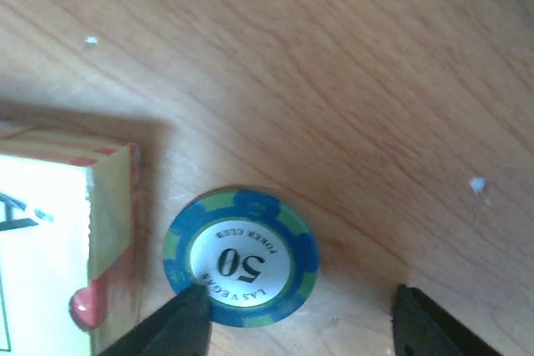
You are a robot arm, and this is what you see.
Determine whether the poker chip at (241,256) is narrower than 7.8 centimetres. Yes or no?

yes

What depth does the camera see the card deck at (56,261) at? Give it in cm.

7.3 centimetres

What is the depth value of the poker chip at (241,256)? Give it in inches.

3.6 inches

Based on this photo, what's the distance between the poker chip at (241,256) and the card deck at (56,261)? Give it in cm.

3.9 centimetres

